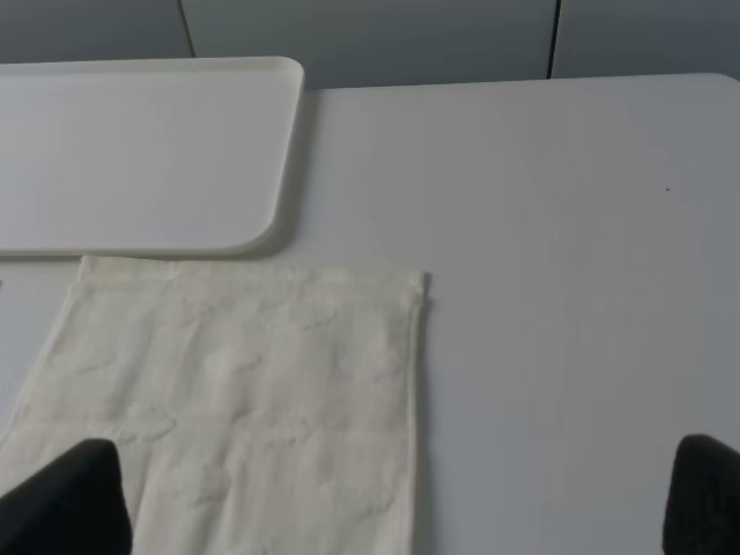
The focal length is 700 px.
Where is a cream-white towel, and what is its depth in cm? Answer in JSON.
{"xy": [244, 405], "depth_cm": 42.5}
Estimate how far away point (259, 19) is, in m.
0.681
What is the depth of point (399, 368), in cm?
43.7
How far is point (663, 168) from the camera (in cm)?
54.3
